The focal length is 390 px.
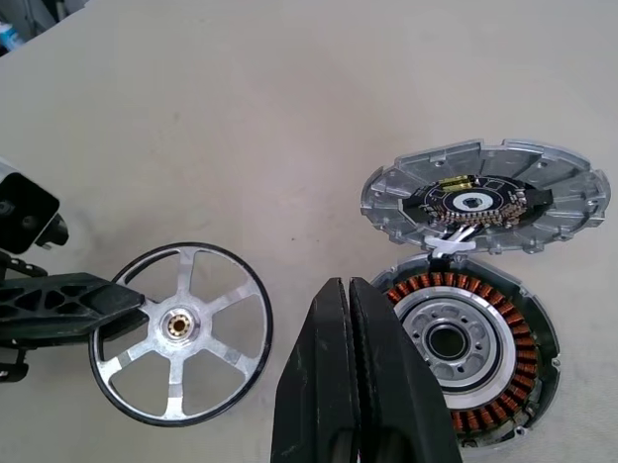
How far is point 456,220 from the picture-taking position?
173 mm

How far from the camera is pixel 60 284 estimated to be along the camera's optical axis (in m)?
0.168

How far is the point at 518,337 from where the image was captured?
0.176 m

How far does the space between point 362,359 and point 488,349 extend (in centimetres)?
12.3

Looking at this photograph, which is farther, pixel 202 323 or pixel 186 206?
pixel 186 206

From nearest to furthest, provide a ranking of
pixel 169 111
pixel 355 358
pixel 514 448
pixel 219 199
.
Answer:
pixel 355 358
pixel 514 448
pixel 219 199
pixel 169 111

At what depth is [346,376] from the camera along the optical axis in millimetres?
66

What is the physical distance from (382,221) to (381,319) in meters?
0.101

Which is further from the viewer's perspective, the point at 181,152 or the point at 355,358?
the point at 181,152

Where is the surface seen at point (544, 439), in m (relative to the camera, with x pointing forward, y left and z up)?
(0.167, -0.101, -0.090)

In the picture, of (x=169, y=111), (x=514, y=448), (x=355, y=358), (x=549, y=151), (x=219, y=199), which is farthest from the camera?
(x=169, y=111)

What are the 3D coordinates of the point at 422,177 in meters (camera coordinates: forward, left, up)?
(0.143, -0.042, 0.020)

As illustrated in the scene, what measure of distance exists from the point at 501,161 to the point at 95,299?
17.1 centimetres

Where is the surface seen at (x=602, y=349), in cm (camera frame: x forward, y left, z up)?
(18.2, -13.8, -5.6)

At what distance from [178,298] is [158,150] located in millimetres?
212

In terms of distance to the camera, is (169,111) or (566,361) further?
(169,111)

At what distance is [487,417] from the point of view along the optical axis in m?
0.157

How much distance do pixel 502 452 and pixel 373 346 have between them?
0.141 meters

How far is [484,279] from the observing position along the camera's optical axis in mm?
192

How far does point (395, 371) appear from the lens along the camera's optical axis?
69mm

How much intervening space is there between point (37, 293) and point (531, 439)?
0.226 metres

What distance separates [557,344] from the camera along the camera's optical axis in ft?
0.535

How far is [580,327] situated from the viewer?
189 millimetres
